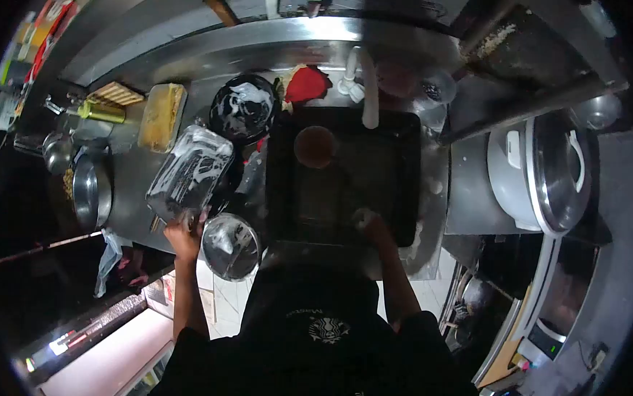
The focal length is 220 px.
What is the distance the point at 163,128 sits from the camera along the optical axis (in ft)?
2.02

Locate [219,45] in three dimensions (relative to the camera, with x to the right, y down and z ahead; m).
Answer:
(-0.320, -0.496, 0.552)

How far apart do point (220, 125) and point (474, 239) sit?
1.21 metres

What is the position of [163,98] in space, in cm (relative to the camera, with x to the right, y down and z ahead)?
(-54.5, -35.1, 59.4)

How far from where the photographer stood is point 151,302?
163.7 centimetres

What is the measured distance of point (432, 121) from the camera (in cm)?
58.1

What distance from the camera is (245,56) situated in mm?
610

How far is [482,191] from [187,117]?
3.502 feet

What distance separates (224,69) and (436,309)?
2.03 metres

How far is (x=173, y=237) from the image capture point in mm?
406

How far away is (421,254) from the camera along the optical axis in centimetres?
62.2

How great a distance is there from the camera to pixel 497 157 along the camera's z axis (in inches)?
19.41

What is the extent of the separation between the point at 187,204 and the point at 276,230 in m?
0.53

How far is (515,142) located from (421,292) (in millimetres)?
1421

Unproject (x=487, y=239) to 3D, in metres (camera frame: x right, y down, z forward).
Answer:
(0.829, 0.205, 0.836)

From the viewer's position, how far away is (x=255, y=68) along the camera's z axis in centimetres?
62.3

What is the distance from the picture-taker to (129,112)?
0.64 m
